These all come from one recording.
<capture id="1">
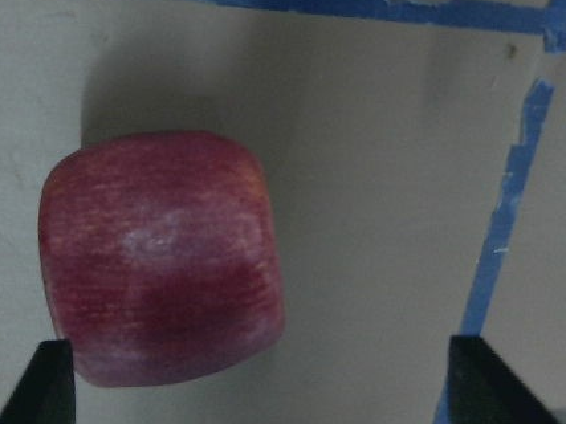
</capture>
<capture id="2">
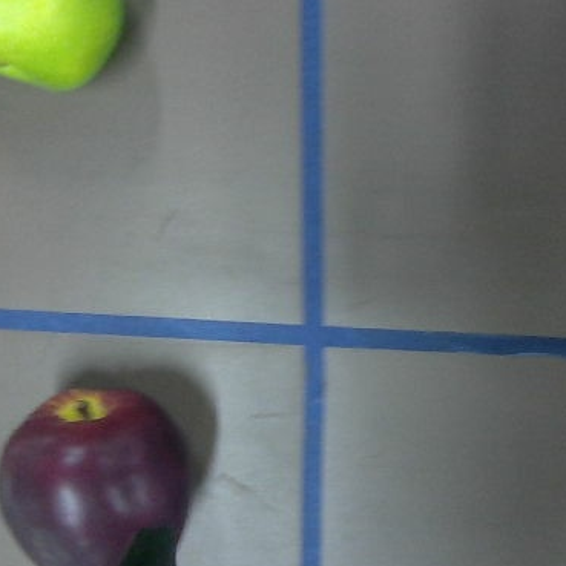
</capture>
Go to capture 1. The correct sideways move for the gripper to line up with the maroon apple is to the left.
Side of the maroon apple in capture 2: left.
